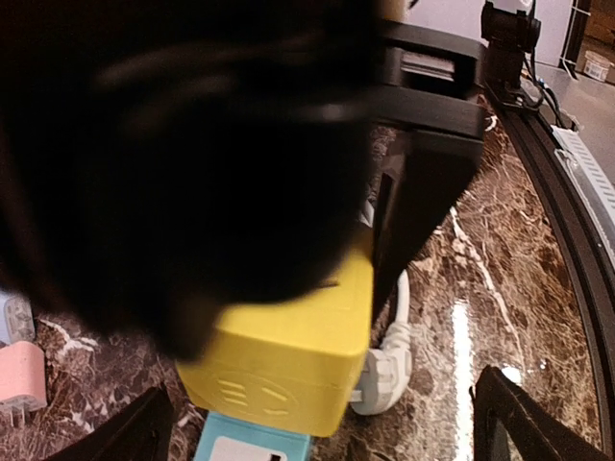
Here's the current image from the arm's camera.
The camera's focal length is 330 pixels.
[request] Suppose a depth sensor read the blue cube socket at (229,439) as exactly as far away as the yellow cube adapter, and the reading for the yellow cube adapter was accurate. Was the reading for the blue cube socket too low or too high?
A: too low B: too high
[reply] A
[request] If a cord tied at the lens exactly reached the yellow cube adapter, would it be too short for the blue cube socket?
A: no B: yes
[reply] B
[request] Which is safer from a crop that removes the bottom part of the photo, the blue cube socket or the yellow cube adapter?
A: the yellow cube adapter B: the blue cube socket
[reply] A
